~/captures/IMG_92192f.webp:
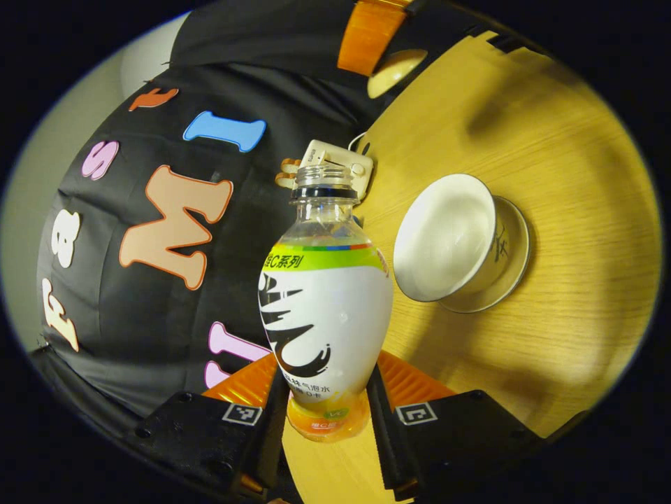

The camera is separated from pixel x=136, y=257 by 46.5 cm.
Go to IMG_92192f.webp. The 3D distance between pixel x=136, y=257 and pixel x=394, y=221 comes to 68.9 cm.
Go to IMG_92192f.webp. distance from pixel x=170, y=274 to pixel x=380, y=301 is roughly 63.9 cm
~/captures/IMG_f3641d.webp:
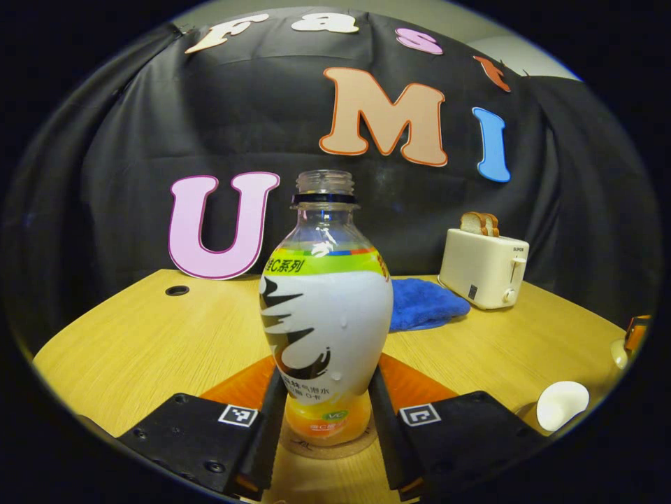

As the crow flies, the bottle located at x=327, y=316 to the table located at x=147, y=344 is 28.7 cm.
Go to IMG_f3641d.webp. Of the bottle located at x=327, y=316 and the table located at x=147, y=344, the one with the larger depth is the table.
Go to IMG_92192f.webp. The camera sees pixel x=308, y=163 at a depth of 40.0 cm.
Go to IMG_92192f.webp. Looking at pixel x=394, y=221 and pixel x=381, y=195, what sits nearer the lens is pixel x=394, y=221.
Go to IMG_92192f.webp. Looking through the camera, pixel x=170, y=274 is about 50.1 cm away.
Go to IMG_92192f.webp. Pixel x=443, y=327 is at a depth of 15.0 cm.
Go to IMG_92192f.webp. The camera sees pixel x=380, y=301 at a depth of 8.3 cm.
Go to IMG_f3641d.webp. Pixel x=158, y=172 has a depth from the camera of 39.6 cm.
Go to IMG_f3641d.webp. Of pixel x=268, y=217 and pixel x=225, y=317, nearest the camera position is pixel x=225, y=317.
